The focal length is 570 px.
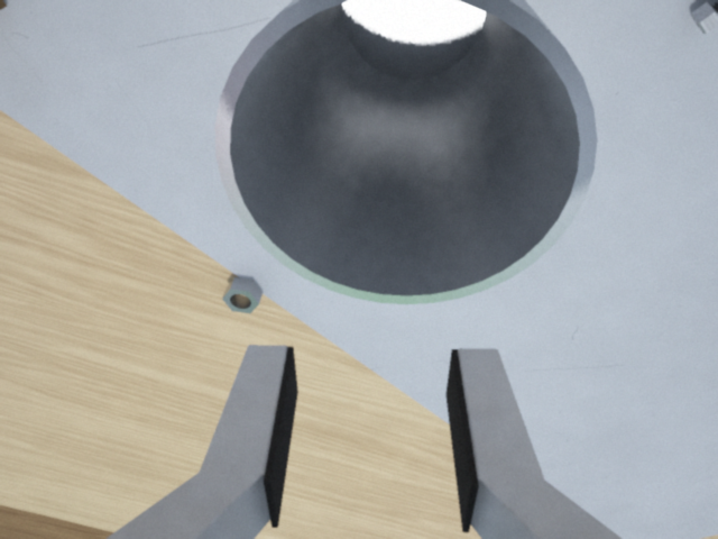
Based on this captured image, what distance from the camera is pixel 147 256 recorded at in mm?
279

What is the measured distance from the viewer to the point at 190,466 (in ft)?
1.401

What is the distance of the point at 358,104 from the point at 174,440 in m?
0.312

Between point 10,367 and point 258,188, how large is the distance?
316 mm

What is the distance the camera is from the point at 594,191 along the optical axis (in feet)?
0.740

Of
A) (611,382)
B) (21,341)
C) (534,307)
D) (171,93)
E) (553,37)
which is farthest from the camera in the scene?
(21,341)

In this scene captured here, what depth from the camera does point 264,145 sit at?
131 mm

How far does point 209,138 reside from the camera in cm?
22.7

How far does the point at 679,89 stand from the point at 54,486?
523mm

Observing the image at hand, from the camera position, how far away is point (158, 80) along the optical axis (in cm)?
21.2

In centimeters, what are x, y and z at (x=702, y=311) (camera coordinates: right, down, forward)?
(16.0, 2.0, 26.4)

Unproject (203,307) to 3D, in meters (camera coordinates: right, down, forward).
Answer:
(-0.083, 0.020, 0.301)

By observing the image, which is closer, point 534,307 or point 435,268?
point 435,268

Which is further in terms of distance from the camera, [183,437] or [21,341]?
[183,437]

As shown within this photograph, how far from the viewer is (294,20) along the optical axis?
0.310 feet

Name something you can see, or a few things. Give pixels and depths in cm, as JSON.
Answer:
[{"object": "cup", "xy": [406, 144], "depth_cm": 17.4}, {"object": "nut", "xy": [239, 300], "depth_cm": 28.5}]

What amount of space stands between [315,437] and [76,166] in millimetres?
227

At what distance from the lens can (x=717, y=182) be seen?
0.713ft
